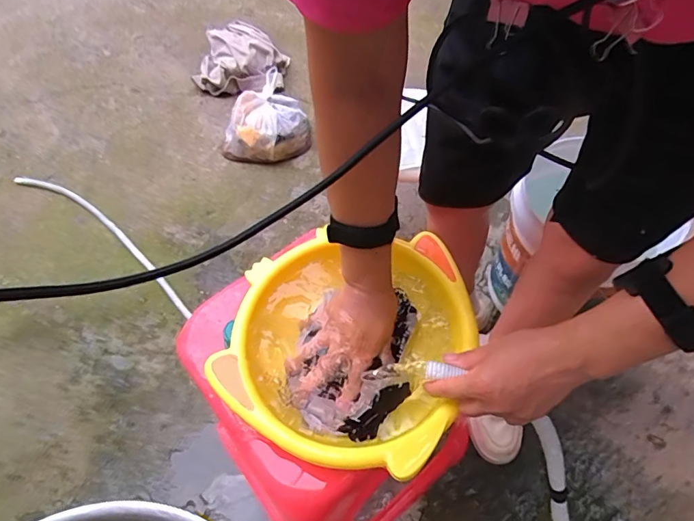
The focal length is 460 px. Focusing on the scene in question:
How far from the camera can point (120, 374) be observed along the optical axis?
3.424 ft

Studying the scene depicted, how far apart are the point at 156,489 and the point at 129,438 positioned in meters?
0.126

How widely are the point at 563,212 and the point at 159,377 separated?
918mm

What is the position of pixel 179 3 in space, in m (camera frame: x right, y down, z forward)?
(-0.673, -1.030, 1.833)

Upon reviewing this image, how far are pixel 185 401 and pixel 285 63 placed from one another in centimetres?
113.3

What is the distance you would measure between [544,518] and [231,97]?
4.891 ft

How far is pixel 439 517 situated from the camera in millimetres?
886

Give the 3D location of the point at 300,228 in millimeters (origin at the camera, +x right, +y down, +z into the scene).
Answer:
(-134, -93, 1307)

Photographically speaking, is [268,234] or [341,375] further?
[268,234]

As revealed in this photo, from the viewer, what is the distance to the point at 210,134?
1.444m

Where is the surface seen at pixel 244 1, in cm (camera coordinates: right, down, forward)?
(-41.0, -103.5, 182.0)

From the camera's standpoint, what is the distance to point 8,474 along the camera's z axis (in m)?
0.943

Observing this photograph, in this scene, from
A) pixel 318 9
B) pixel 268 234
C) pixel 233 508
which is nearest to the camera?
pixel 318 9

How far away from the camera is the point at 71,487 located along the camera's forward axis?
92.6cm

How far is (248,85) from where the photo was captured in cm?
145.1

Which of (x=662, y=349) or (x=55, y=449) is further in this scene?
(x=55, y=449)

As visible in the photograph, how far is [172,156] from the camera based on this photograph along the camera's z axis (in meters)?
1.404

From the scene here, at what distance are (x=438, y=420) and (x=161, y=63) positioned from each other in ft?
5.461

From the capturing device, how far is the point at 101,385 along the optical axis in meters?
1.044

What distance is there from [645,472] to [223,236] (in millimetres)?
1133

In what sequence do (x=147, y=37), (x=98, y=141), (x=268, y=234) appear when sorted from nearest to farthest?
(x=268, y=234), (x=98, y=141), (x=147, y=37)

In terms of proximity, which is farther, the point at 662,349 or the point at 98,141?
the point at 98,141

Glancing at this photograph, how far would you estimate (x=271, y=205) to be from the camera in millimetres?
1362
